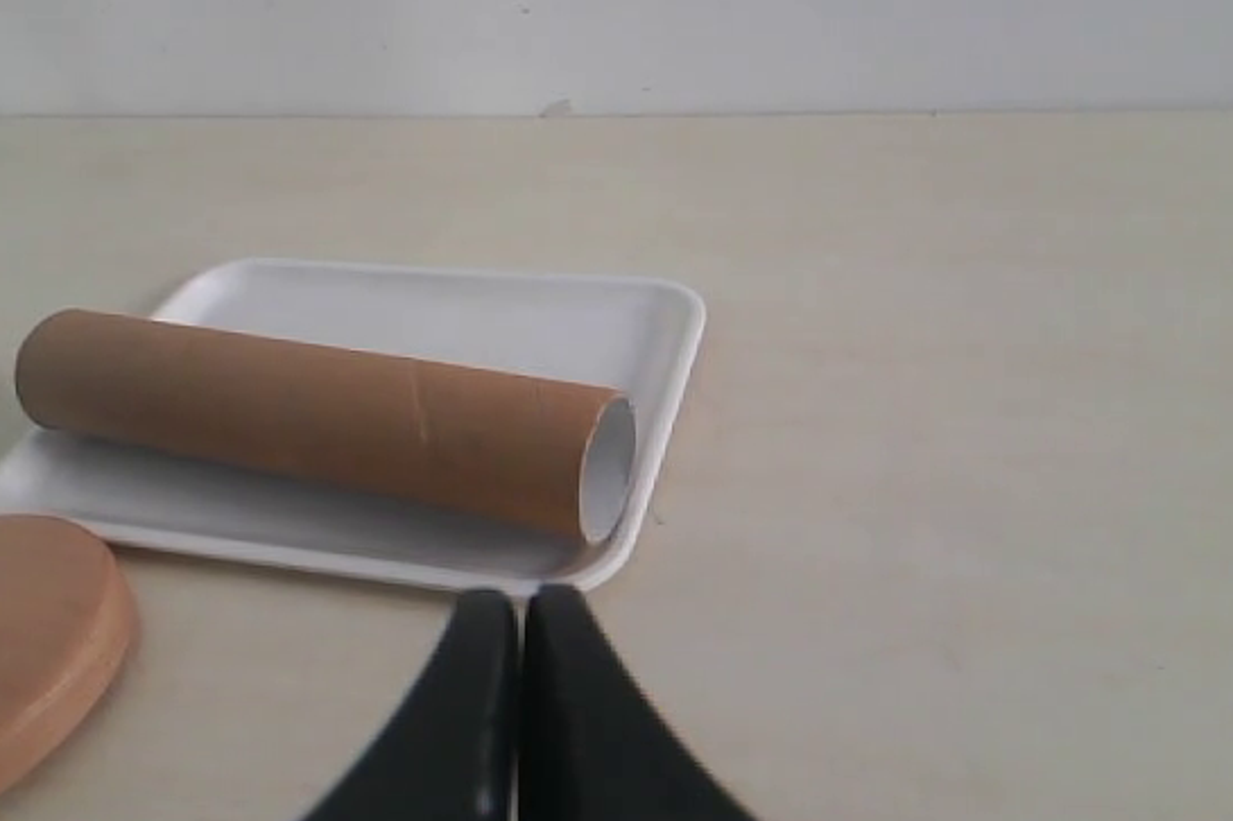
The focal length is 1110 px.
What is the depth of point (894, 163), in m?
0.601
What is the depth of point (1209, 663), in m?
0.320
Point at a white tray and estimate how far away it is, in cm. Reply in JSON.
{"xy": [614, 331], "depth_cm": 49.6}
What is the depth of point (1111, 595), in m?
0.344
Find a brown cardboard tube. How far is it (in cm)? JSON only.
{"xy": [494, 444], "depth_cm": 36.1}
